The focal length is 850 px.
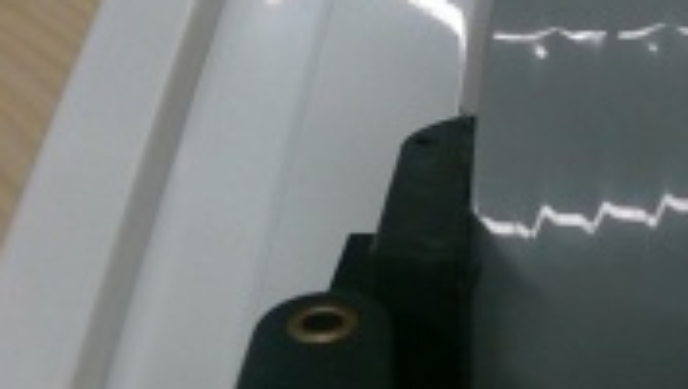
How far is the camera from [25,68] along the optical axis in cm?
30.8

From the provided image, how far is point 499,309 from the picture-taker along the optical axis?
7.9cm

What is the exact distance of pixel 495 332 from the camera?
7.9 cm

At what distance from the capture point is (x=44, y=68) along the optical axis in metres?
0.306
